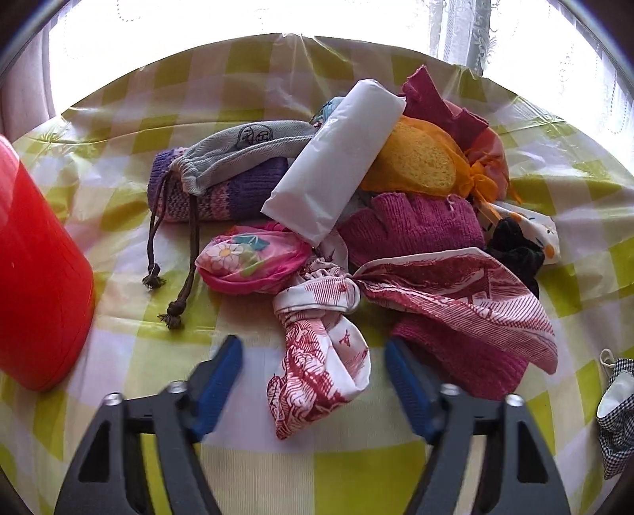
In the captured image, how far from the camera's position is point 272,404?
9.4 centimetres

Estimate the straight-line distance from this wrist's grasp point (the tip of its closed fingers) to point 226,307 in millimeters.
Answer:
56

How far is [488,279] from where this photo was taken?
0.099 meters

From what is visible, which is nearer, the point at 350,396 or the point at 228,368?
the point at 350,396

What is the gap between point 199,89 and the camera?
22.2 cm

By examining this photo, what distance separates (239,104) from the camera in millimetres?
236

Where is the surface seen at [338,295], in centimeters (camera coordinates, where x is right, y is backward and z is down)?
(1.2, -11.5, 1.1)

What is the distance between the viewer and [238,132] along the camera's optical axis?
171 mm

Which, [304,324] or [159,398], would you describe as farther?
[304,324]

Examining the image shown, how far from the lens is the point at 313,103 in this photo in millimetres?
245

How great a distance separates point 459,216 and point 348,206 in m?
0.077

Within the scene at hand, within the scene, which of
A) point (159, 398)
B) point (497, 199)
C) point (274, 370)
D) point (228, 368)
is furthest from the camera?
point (497, 199)

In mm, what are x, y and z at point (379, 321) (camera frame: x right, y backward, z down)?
(39, -140, 29)

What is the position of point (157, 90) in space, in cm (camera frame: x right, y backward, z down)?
(-21.3, -21.2, -24.8)

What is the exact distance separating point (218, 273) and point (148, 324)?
0.067 metres

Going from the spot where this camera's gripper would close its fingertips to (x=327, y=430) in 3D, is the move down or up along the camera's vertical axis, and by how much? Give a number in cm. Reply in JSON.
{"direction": "down", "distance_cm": 4.2}

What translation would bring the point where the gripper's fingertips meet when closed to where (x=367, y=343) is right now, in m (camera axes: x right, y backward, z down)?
(0.031, -0.001, 0.005)

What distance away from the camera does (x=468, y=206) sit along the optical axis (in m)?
0.146

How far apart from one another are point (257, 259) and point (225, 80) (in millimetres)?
266

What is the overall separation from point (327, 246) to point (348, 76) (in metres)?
0.254

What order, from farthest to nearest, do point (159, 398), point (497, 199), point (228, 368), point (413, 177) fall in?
point (497, 199), point (413, 177), point (228, 368), point (159, 398)

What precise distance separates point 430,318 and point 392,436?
0.063 metres

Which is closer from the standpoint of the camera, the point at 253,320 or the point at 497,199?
the point at 253,320

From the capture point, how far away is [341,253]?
147 millimetres

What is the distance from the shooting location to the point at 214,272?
0.125 m

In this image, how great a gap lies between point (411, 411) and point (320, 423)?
46mm

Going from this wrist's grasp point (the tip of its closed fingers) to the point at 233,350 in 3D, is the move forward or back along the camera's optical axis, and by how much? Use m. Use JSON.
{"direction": "back", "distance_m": 0.024}
